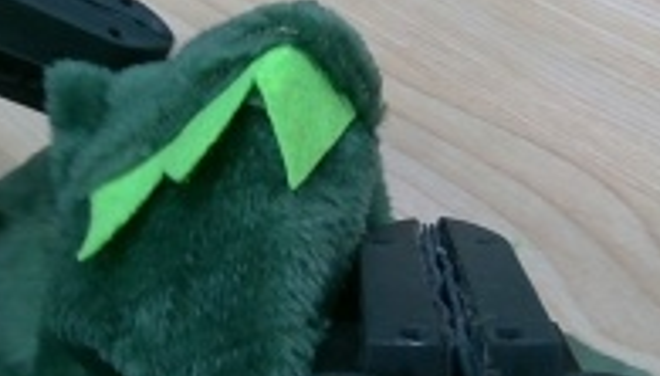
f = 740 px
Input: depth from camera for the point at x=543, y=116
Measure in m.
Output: 0.211 m
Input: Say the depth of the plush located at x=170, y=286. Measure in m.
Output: 0.099 m
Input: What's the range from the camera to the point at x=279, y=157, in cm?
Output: 9.7 cm
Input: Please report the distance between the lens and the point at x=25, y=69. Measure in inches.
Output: 5.6 in
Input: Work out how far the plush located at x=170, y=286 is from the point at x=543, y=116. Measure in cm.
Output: 14.3 cm
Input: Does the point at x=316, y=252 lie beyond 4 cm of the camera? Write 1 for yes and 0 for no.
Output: 1
